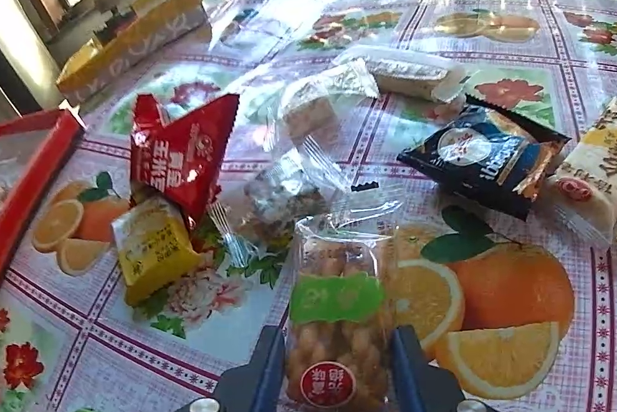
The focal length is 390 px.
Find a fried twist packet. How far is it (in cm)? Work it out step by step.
Location: (336, 311)
Opposite edges: (290, 308), (392, 315)
Apparent span = √((392 − 290)² + (315 − 308)²) = 102 px
Actual span ≈ 3.3 cm
Depth = focal length × actual span ÷ apparent span = 390 × 3.3 ÷ 102 = 12.6 cm
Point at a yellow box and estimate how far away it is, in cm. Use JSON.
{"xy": [134, 36], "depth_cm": 31.2}
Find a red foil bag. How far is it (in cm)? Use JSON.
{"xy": [181, 155], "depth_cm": 18.2}
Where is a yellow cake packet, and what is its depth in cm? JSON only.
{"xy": [153, 248], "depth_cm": 18.2}
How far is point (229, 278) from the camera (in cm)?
17.7
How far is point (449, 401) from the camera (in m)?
0.081
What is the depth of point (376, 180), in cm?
18.7
